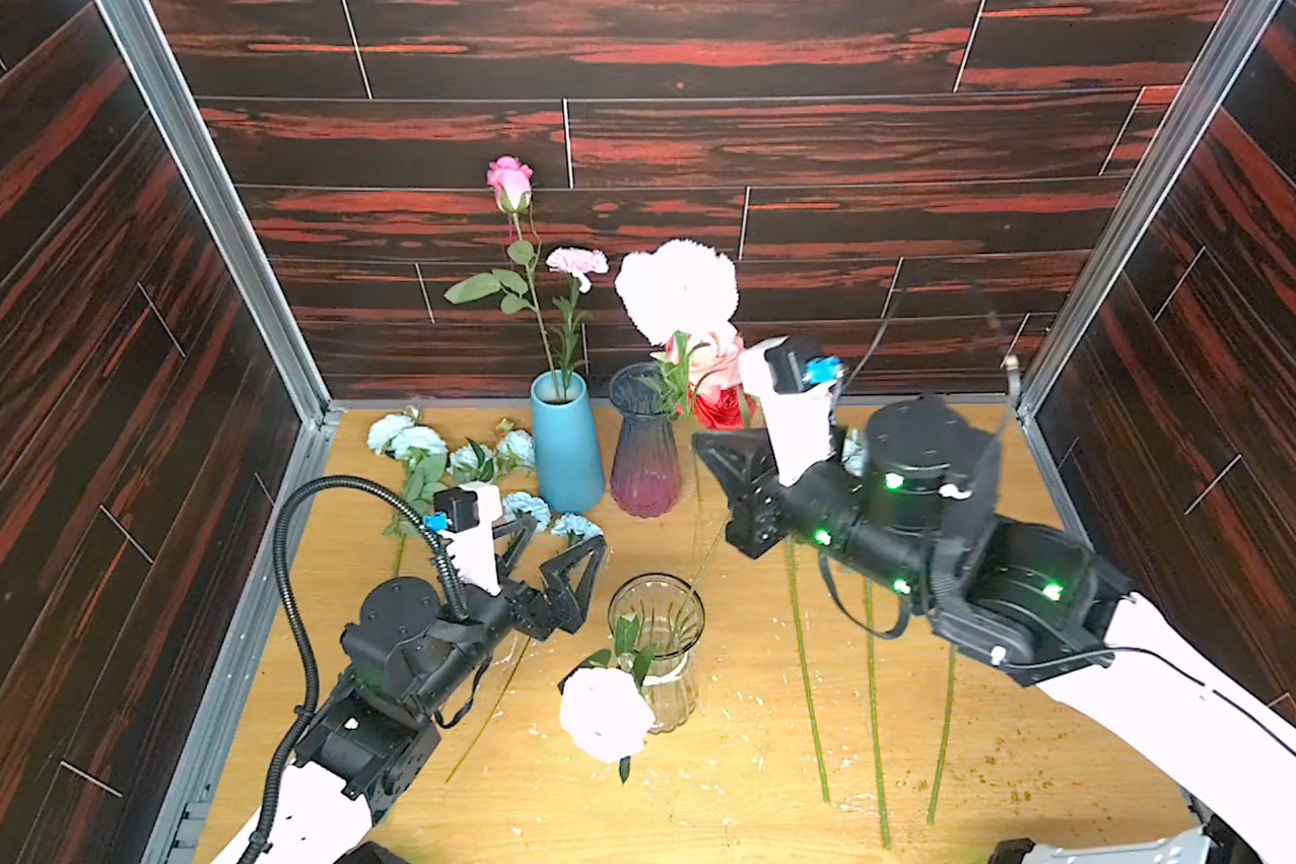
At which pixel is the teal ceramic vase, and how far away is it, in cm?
(568, 465), 100.4 cm
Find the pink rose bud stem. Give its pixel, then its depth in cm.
(510, 178), 86.1 cm
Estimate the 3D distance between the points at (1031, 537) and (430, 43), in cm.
78.8
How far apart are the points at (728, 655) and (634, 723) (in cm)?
48.7
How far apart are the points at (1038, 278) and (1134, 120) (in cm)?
23.0
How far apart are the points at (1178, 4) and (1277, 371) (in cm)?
40.9
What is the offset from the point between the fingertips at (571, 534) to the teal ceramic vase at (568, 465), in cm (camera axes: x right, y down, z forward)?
-2.9, -6.9, 29.4
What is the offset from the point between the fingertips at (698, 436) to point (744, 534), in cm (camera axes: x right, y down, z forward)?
2.5, 7.1, -7.3
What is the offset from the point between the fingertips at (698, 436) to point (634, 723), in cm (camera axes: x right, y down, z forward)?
-5.0, 19.2, -9.4
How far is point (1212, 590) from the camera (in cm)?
86.0
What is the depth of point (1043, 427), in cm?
124.4
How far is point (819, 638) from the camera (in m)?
0.969
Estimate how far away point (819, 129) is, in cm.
88.7
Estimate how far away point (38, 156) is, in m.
0.692
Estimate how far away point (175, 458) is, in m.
0.878
